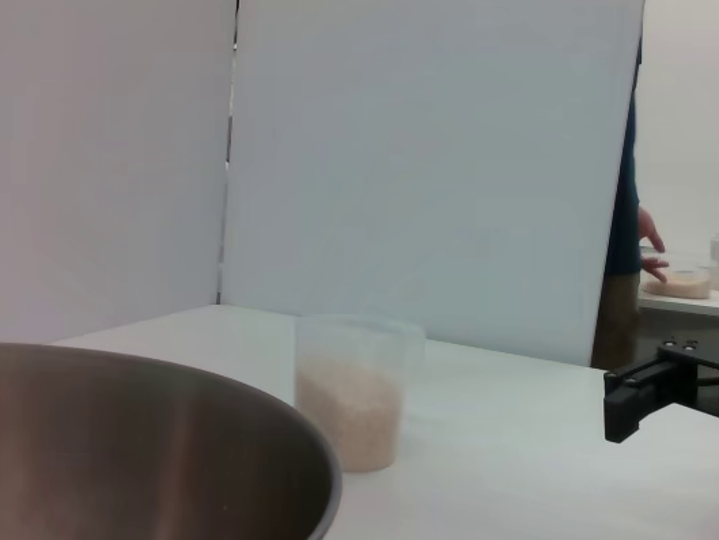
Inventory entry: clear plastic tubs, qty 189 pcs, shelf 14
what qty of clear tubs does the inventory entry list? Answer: The entry lists 189 pcs of clear plastic tubs.
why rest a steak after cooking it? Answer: Resting lets the juices settle so less runs out when you cut it.
I'm trying to tell which is farther from the camera, the rice at [349, 410] or the spot at [367, 248]. Tell me briefly. Answer: Probably the spot at [367, 248].
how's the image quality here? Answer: Soft and a bit hazy
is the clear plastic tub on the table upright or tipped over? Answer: Upright
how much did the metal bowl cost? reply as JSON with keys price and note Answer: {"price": null, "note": "can't tell the price from a photo"}
